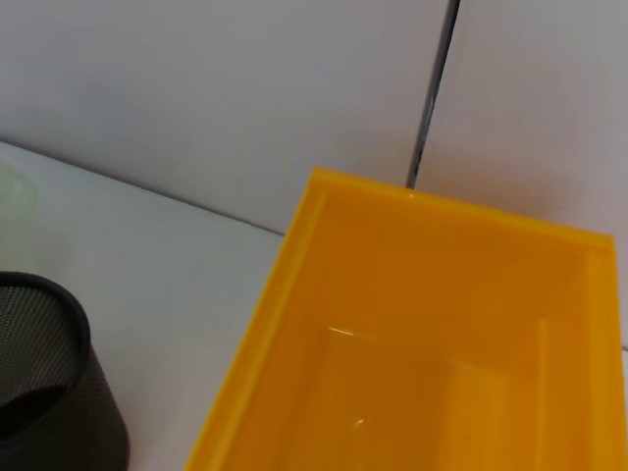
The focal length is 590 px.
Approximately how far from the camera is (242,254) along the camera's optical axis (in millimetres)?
408

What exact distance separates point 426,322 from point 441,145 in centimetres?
10.3

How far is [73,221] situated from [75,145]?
0.056m

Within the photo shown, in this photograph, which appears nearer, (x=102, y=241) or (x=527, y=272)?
(x=527, y=272)

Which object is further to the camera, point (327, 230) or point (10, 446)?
point (327, 230)

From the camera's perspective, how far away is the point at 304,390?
0.342 m

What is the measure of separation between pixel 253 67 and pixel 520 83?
0.136 meters

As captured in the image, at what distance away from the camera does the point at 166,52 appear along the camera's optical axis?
0.331 m

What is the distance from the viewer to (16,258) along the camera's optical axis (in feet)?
1.280

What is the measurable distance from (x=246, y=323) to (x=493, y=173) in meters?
0.173

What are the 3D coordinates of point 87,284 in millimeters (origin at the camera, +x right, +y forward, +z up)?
(-148, 382, -30)

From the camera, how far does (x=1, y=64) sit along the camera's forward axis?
389 millimetres

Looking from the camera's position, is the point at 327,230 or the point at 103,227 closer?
the point at 327,230

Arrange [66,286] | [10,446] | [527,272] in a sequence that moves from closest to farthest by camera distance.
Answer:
[10,446], [527,272], [66,286]

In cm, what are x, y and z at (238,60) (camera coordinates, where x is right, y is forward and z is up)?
(-4.4, 31.8, 9.4)

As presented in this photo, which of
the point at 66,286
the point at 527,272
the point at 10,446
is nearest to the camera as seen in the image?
the point at 10,446

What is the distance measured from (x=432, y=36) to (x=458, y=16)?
0.014m

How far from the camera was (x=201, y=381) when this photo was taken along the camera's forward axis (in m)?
0.342

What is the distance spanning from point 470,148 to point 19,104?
1.004ft

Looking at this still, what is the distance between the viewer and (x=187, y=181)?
409 mm

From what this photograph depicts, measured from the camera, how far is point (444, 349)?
1.185ft

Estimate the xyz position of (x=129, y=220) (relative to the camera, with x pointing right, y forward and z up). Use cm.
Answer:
(-13.5, 41.9, 1.2)

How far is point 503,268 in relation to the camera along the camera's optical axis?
1.012 ft
